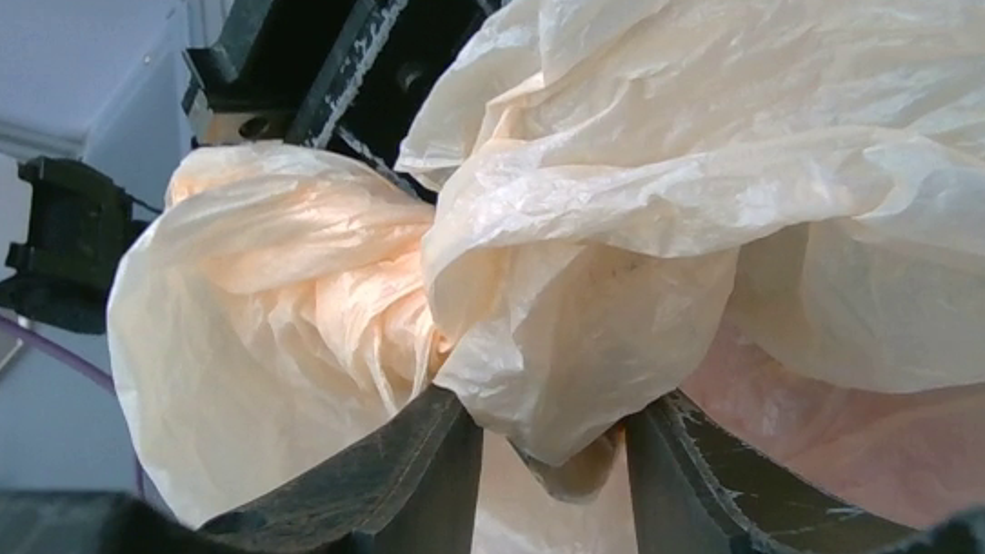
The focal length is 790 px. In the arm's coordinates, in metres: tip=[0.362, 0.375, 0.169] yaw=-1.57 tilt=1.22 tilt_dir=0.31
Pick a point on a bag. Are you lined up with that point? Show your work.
Bag: at (865, 162)
Spot straight below the gripper: (549, 384)
Gap right in the image ~ 0.069 m
Gap up in the image ~ 0.018 m
Image right, in the arm's axes = (cos(yaw), sin(yaw)) = (cos(-1.57), sin(-1.57)) = (0.001, -1.000)
Image up, in the arm's axes = (-sin(yaw), cos(yaw)) = (1.000, 0.001)
Move = gap right * image right + gap up * image up = 0.069 * (0.001, -1.000) + 0.018 * (1.000, 0.001) = (0.018, -0.069) m
Goal = tip + move = (0.362, 0.375) + (0.018, -0.069) = (0.380, 0.306) m
Length of the move = sqrt(0.018**2 + (-0.069)**2) = 0.071 m
Lined up (within 0.02 m)? 0.071 >= 0.02, so no
